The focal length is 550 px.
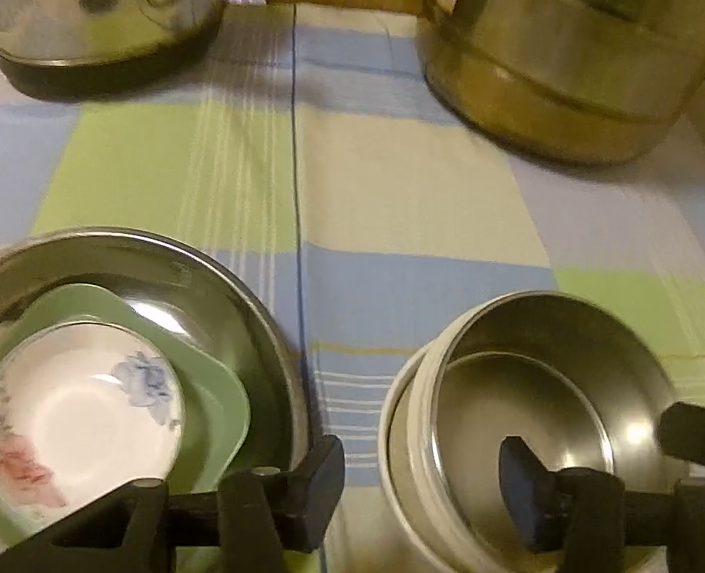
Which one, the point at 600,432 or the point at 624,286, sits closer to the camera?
the point at 600,432

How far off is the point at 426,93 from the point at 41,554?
46.1 cm

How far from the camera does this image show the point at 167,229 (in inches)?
12.81

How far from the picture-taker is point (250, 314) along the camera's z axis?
26.1 centimetres

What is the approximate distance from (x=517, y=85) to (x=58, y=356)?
35.1cm

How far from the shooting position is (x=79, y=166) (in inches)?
13.56

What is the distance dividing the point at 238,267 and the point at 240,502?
235mm

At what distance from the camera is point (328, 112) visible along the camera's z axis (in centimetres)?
41.9

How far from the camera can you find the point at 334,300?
1.020 feet

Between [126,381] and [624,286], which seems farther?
[624,286]

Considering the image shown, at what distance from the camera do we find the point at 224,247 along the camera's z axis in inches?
12.71

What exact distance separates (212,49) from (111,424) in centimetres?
35.5

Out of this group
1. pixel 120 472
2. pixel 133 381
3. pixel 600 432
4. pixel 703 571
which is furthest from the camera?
pixel 133 381

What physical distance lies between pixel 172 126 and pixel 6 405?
0.240 m

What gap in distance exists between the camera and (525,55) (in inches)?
14.14

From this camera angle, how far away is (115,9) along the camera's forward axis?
1.114ft

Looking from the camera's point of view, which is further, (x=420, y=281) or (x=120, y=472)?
(x=420, y=281)

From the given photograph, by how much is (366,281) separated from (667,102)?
11.11 inches

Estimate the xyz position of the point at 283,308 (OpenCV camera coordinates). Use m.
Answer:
(-0.039, 0.012, 0.303)

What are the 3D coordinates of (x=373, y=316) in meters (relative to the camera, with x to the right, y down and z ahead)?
(0.012, 0.017, 0.308)

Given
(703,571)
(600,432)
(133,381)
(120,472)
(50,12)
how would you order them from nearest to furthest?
(703,571) → (600,432) → (120,472) → (133,381) → (50,12)

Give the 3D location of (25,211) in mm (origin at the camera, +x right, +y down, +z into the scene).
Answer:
(-218, -51, 313)

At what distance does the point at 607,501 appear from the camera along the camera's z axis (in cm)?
8.4
